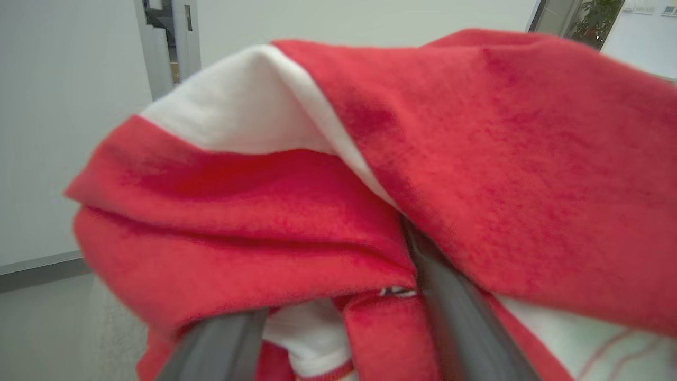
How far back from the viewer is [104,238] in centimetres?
7.2

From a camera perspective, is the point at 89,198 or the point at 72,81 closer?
the point at 89,198

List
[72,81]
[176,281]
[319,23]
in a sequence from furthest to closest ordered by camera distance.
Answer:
[319,23] > [72,81] > [176,281]

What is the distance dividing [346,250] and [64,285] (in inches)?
28.49

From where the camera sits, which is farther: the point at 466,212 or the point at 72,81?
the point at 72,81

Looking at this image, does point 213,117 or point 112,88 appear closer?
point 213,117

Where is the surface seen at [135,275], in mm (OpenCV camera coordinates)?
(-54, 23, 67)

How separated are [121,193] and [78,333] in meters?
0.589

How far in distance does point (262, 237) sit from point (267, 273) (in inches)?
0.41

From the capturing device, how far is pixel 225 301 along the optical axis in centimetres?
6.3

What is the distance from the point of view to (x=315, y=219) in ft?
0.249

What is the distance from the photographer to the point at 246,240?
0.075 meters

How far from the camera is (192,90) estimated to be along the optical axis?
2.82 inches

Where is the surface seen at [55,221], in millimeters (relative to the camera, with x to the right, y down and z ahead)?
(-505, 56, 435)

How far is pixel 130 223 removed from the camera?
0.241ft

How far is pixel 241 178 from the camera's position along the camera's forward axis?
7.9 centimetres

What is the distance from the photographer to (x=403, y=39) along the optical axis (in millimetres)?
617

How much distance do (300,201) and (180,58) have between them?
19.08 inches

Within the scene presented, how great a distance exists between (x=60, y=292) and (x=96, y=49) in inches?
18.57

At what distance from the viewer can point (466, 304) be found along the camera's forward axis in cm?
6.5

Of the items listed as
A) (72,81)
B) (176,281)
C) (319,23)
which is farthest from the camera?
(319,23)

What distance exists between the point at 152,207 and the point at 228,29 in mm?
479

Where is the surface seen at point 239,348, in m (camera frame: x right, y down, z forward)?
(-0.023, 0.037, 0.059)
